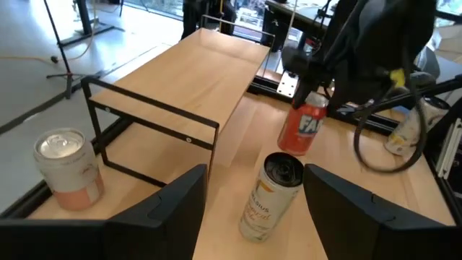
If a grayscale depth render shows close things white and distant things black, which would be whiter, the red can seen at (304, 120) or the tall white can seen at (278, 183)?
The tall white can
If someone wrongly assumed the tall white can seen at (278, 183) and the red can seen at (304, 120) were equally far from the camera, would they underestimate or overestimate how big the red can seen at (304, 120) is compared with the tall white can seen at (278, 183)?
Underestimate
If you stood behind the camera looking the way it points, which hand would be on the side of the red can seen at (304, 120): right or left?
Right
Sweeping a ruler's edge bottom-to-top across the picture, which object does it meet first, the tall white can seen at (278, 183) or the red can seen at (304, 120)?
The tall white can
